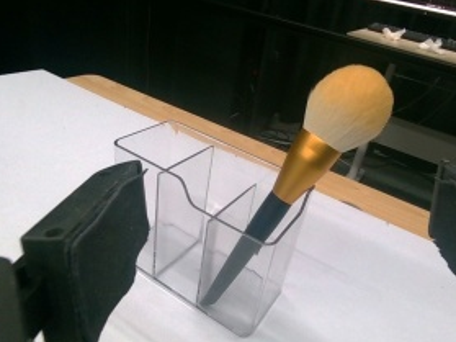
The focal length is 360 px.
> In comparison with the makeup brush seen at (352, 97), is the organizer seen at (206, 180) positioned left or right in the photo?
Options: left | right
left
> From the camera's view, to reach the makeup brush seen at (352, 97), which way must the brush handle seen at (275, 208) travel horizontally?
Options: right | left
right
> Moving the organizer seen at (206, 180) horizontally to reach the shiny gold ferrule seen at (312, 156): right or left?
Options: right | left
right
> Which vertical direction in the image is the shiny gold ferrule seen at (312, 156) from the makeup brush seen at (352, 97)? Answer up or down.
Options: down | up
down
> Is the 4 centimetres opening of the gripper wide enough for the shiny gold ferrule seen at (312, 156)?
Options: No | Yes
Yes
